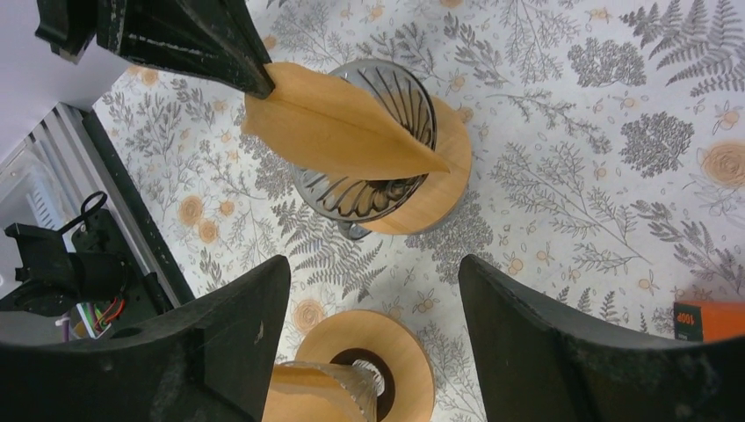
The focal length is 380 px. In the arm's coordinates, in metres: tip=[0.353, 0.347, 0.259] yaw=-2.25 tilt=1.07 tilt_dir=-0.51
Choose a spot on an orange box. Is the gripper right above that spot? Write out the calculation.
Orange box: at (710, 321)
Where the gripper would land: (448, 273)
Error right in the image ≈ 0.194 m
Error up in the image ≈ -0.037 m
Image right, in the arm's axes = (cos(yaw), sin(yaw)) = (cos(-2.25), sin(-2.25)) = (-0.628, -0.778)
Image up, in the arm's axes = (-sin(yaw), cos(yaw)) = (0.778, -0.628)
Move = error right · image right + error up · image up = 0.194 · (-0.628, -0.778) + (-0.037) · (0.778, -0.628) = (-0.151, -0.128) m
New position = tip + move = (0.353, 0.347) + (-0.151, -0.128) = (0.202, 0.219) m
Length of the move = √((-0.151)² + (-0.128)²) = 0.198 m
Lined up (within 0.02 m)? 0.198 ≥ 0.02, so no
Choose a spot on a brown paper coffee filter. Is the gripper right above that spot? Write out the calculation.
Brown paper coffee filter: at (321, 122)
Where the gripper would land: (448, 273)
Error right in the image ≈ -0.043 m
Error up in the image ≈ 0.081 m
Image right, in the arm's axes = (cos(yaw), sin(yaw)) = (cos(-2.25), sin(-2.25)) = (-0.628, -0.778)
Image up, in the arm's axes = (-sin(yaw), cos(yaw)) = (0.778, -0.628)
Move = error right · image right + error up · image up = -0.043 · (-0.628, -0.778) + 0.081 · (0.778, -0.628) = (0.090, -0.017) m
New position = tip + move = (0.353, 0.347) + (0.090, -0.017) = (0.443, 0.330) m
Length of the move = √(0.090² + (-0.017)²) = 0.092 m
Lined up (within 0.02 m)? 0.092 ≥ 0.02, so no
